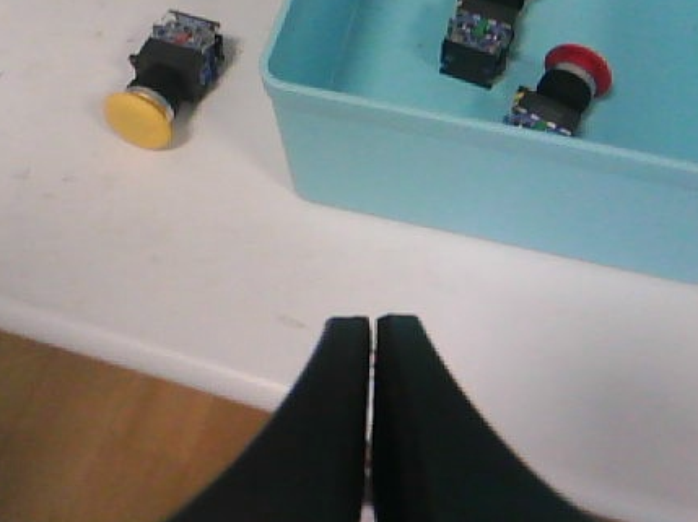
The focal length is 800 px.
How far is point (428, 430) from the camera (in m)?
0.082
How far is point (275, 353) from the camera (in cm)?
37.9
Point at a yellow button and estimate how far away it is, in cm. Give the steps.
Pixel: (137, 117)
Opposite edges: (104, 103), (172, 134)
Size in the image = √((172 - 104)² + (134 - 103)²) = 75 px
Real size ≈ 3.8 cm
Depth = focal length × real size / size in the image = 800 × 3.8 / 75 = 40.5 cm
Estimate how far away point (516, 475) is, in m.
0.074
